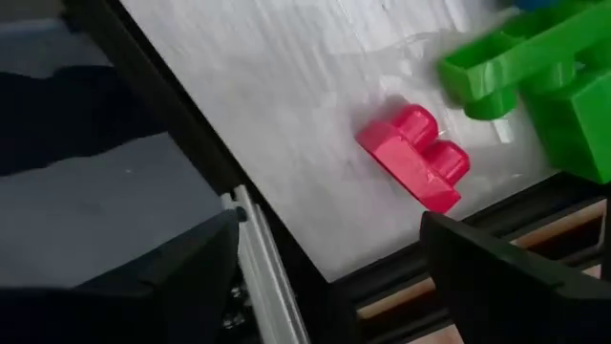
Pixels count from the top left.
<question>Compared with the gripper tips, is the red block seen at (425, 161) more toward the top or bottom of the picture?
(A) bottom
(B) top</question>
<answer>B</answer>
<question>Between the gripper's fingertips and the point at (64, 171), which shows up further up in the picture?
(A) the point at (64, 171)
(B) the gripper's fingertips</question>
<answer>A</answer>
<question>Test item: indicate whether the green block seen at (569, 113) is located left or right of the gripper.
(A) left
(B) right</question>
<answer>B</answer>
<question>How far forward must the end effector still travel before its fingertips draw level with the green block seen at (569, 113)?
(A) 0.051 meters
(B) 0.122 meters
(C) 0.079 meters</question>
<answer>C</answer>
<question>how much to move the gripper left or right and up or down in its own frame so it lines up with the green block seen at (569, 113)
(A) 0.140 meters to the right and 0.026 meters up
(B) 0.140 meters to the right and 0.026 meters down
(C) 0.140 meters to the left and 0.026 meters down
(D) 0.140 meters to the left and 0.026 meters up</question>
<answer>A</answer>
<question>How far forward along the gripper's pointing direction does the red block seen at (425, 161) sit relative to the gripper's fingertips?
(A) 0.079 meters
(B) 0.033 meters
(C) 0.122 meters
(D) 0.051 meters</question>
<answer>A</answer>
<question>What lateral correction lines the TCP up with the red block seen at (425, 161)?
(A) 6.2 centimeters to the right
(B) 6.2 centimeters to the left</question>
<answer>A</answer>
